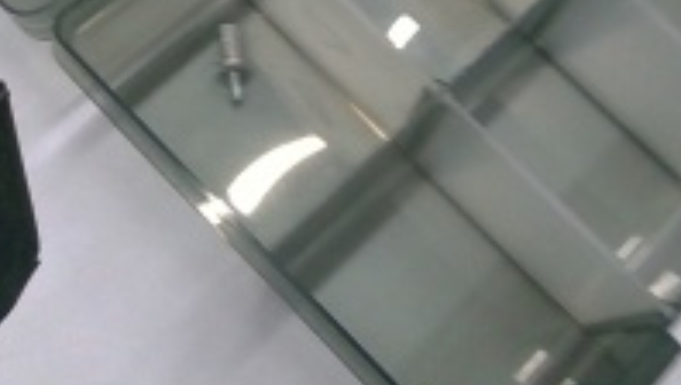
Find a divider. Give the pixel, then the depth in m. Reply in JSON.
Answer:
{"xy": [335, 32], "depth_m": 0.171}

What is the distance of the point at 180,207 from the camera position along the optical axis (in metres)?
0.184

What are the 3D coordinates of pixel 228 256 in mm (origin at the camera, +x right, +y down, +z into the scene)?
(-27, 15, 182)

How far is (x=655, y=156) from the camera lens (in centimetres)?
19.7

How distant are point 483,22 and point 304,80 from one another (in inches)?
2.05

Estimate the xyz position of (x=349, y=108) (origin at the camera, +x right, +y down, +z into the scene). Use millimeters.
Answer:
(2, -22, 193)

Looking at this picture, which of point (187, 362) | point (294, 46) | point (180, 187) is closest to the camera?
point (180, 187)

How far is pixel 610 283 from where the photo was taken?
153mm

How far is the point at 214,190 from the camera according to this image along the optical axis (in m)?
0.185

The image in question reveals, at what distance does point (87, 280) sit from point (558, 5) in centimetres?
13.2

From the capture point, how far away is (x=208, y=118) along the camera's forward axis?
0.620 ft

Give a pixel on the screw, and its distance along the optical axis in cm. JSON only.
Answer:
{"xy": [228, 63], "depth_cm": 18.9}

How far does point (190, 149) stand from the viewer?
187 mm

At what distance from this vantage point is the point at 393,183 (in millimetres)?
189

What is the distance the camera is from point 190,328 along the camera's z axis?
17.7 cm

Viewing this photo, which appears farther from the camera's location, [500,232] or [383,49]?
[500,232]

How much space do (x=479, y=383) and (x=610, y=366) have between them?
1.54 inches

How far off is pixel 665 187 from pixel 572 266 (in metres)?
0.052
